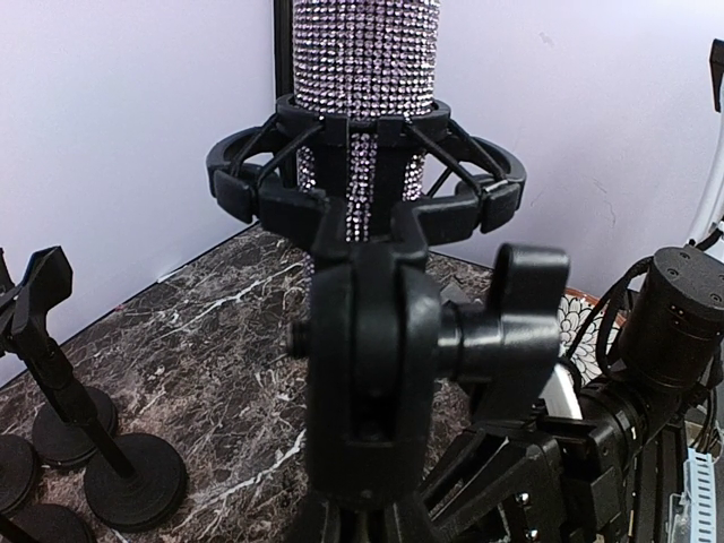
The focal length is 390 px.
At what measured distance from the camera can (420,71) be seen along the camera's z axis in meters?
0.09

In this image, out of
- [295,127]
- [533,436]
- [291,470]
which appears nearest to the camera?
[295,127]

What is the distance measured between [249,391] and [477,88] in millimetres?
573

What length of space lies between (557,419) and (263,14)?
797 mm

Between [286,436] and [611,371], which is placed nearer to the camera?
[611,371]

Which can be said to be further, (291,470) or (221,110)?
(221,110)

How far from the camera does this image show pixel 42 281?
188 millimetres

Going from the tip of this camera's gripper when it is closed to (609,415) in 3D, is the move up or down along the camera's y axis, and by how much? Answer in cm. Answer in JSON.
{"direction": "down", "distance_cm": 2.0}

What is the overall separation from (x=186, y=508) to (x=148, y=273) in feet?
1.41

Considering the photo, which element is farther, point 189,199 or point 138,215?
point 189,199

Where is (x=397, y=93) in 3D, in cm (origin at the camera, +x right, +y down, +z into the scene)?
(1.2, -4.6, 9.2)

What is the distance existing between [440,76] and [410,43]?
0.60 m

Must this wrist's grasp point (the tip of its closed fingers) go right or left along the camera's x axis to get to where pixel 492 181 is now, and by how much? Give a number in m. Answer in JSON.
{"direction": "right", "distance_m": 0.037}

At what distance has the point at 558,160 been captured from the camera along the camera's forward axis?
562 millimetres

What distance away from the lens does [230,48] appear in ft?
1.98

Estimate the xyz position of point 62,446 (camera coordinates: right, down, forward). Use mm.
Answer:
(-304, 182, 300)

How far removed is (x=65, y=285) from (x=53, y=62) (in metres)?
0.37

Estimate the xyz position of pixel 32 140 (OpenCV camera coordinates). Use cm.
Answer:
(-41.6, -17.2, 36.4)

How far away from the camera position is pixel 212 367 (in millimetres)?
441

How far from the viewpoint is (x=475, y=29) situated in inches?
20.82

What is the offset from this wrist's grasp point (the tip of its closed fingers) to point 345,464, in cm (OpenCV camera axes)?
(-0.3, -2.6, -4.1)

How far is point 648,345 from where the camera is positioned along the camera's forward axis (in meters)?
0.15

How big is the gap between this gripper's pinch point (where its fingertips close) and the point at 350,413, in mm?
56

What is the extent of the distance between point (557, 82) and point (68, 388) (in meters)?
0.71

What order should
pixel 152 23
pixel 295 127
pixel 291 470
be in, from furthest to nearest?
pixel 152 23 → pixel 291 470 → pixel 295 127

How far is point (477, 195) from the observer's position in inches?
3.85

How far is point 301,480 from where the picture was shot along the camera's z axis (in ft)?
1.05
